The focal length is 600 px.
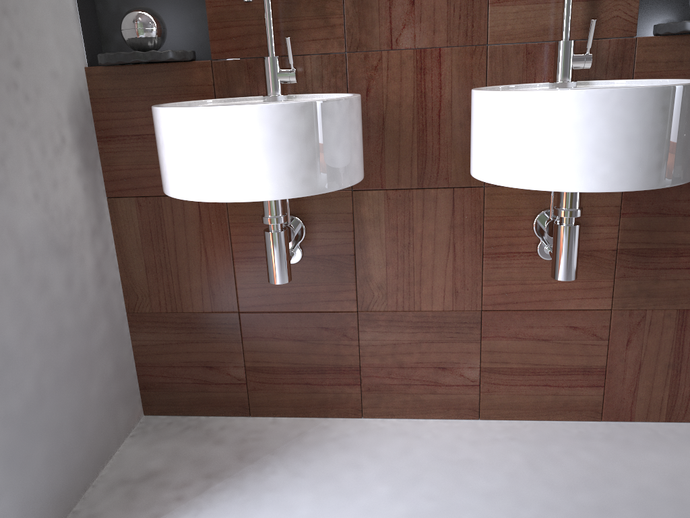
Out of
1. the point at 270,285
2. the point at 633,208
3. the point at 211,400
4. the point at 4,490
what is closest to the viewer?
the point at 4,490

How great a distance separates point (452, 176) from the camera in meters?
1.42

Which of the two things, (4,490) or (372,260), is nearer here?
(4,490)

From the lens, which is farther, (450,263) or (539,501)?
(450,263)

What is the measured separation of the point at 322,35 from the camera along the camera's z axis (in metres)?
1.35

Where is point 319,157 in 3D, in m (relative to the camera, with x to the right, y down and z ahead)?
(-0.05, -0.18, 1.08)

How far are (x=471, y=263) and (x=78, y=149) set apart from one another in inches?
38.5

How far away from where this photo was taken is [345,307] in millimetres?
1547

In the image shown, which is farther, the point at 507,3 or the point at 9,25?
the point at 507,3

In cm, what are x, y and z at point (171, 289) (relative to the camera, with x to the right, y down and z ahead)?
(-46, 8, 158)

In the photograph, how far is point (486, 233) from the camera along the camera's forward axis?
4.76ft

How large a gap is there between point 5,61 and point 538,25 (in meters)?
1.09

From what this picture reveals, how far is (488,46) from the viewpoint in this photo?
1324 mm

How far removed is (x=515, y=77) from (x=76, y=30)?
40.2 inches

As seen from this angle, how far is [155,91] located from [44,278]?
1.66ft

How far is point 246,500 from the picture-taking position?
4.44ft

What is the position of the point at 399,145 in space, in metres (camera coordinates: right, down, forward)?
(0.13, -0.27, 1.41)

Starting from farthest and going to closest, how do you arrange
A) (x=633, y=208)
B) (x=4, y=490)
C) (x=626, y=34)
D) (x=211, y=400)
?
(x=211, y=400)
(x=633, y=208)
(x=626, y=34)
(x=4, y=490)

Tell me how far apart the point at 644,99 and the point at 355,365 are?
0.96 meters

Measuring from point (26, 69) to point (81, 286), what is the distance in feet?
1.60

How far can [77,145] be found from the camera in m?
1.39

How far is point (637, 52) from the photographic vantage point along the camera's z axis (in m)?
1.30

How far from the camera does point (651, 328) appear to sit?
1484 millimetres
